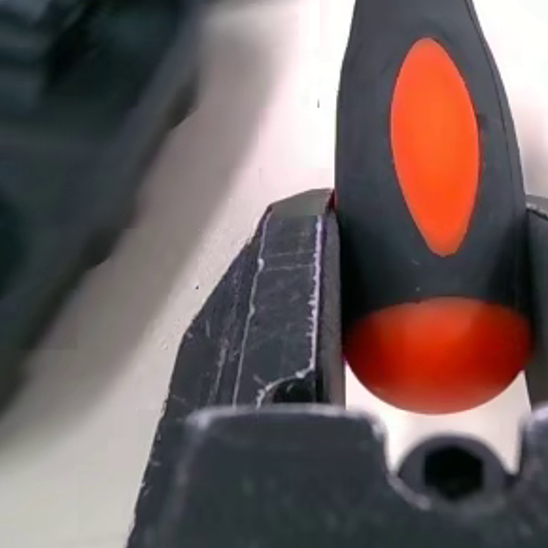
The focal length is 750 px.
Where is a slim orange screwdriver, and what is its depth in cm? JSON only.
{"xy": [428, 180], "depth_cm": 9.0}
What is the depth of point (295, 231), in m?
0.081
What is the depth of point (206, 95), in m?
0.202
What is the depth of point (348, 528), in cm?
4.5
